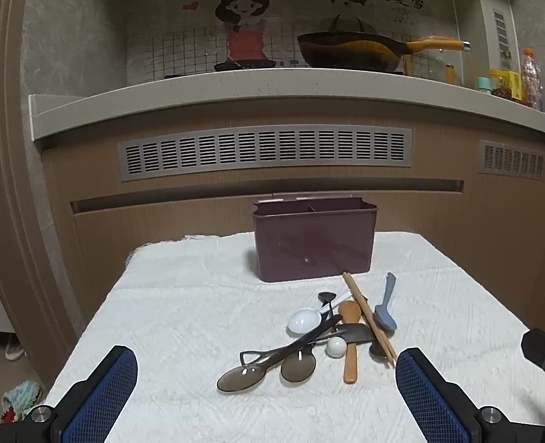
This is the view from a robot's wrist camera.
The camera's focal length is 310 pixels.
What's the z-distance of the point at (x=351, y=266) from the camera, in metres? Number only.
0.464

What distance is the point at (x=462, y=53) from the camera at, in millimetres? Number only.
1002

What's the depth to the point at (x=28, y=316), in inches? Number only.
19.9

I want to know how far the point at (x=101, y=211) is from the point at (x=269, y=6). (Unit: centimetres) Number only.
94.8

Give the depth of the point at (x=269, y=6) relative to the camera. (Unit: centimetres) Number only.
95.8

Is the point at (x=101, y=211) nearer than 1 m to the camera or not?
yep

